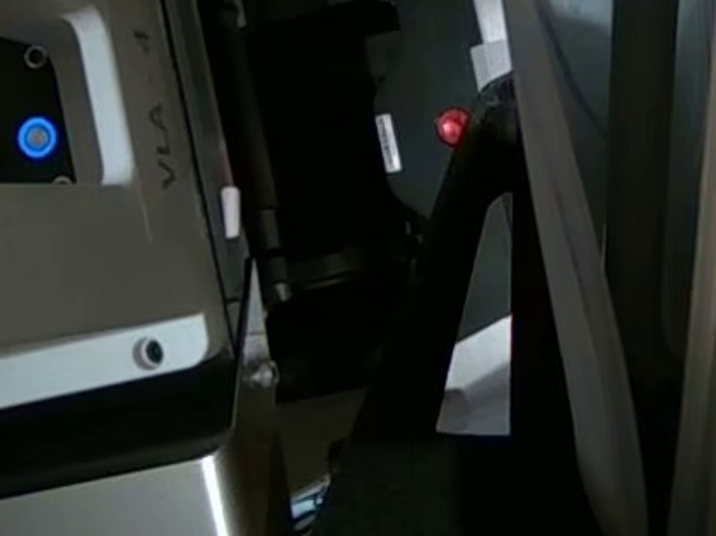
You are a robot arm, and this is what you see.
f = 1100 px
1. Not the pixel distance, the real one: how far is point (x=212, y=478) from point (x=21, y=221)?
[A] 27.9 cm
[B] 54.0 cm
[C] 7.4 cm
[D] 14.4 cm
[D] 14.4 cm
2. What's the distance between point (x=152, y=516) and point (x=105, y=226)?
[A] 25.5 cm
[B] 12.0 cm
[B] 12.0 cm
3. Estimate depth: point (x=21, y=221).
[A] 18.5 cm
[B] 10.7 cm
[C] 32.2 cm
[D] 6.1 cm
[C] 32.2 cm
